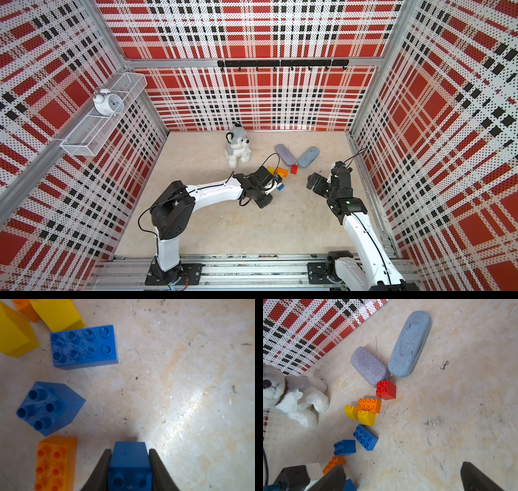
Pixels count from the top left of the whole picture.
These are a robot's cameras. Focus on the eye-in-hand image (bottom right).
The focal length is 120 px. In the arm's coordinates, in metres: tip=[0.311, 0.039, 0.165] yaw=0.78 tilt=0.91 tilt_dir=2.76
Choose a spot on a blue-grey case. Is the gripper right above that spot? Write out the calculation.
Blue-grey case: pixel (409, 343)
Spot straight below the gripper: (441, 461)
Gap right in the picture ~ -0.039 m
Gap up in the picture ~ 0.237 m
Picture right, in the arm's axes = (cos(yaw), sin(yaw)) = (cos(0.78), sin(0.78)) = (0.711, 0.703)
Picture up, in the arm's axes = (-sin(yaw), cos(yaw)) = (-0.703, 0.711)
Move = gap right * picture right + gap up * picture up = -0.039 * (0.711, 0.703) + 0.237 * (-0.703, 0.711) = (-0.194, 0.141) m
New position = tip + move = (0.311, 0.039) + (-0.194, 0.141) = (0.117, 0.180) m
Length of the move = sqrt((-0.194)**2 + 0.141**2) = 0.240 m
Lined up (within 0.02 m)? 0.240 >= 0.02, so no
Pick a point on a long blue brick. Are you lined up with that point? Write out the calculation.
Long blue brick: pixel (365, 437)
Spot straight below the gripper: (441, 461)
Gap right in the picture ~ -0.168 m
Gap up in the picture ~ 0.045 m
Picture right, in the arm's axes = (cos(yaw), sin(yaw)) = (cos(0.78), sin(0.78)) = (0.711, 0.703)
Picture up, in the arm's axes = (-sin(yaw), cos(yaw)) = (-0.703, 0.711)
Move = gap right * picture right + gap up * picture up = -0.168 * (0.711, 0.703) + 0.045 * (-0.703, 0.711) = (-0.151, -0.086) m
New position = tip + move = (0.311, 0.039) + (-0.151, -0.086) = (0.160, -0.047) m
Length of the move = sqrt((-0.151)**2 + (-0.086)**2) = 0.174 m
Lined up (within 0.02 m)? 0.174 >= 0.02, so no
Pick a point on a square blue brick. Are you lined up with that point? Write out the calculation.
Square blue brick: pixel (344, 448)
Spot straight below the gripper: (441, 461)
Gap right in the picture ~ -0.224 m
Gap up in the picture ~ 0.022 m
Picture right, in the arm's axes = (cos(yaw), sin(yaw)) = (cos(0.78), sin(0.78)) = (0.711, 0.703)
Picture up, in the arm's axes = (-sin(yaw), cos(yaw)) = (-0.703, 0.711)
Move = gap right * picture right + gap up * picture up = -0.224 * (0.711, 0.703) + 0.022 * (-0.703, 0.711) = (-0.175, -0.142) m
New position = tip + move = (0.311, 0.039) + (-0.175, -0.142) = (0.136, -0.103) m
Length of the move = sqrt((-0.175)**2 + (-0.142)**2) = 0.225 m
Lined up (within 0.02 m)? 0.225 >= 0.02, so no
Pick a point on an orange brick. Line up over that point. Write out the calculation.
Orange brick: pixel (369, 406)
Spot straight below the gripper: (441, 461)
Gap right in the picture ~ -0.165 m
Gap up in the picture ~ 0.118 m
Picture right, in the arm's axes = (cos(yaw), sin(yaw)) = (cos(0.78), sin(0.78)) = (0.711, 0.703)
Picture up, in the arm's axes = (-sin(yaw), cos(yaw)) = (-0.703, 0.711)
Move = gap right * picture right + gap up * picture up = -0.165 * (0.711, 0.703) + 0.118 * (-0.703, 0.711) = (-0.200, -0.032) m
New position = tip + move = (0.311, 0.039) + (-0.200, -0.032) = (0.111, 0.007) m
Length of the move = sqrt((-0.200)**2 + (-0.032)**2) = 0.203 m
Lined up already (within 0.02 m)? 0.203 >= 0.02, so no
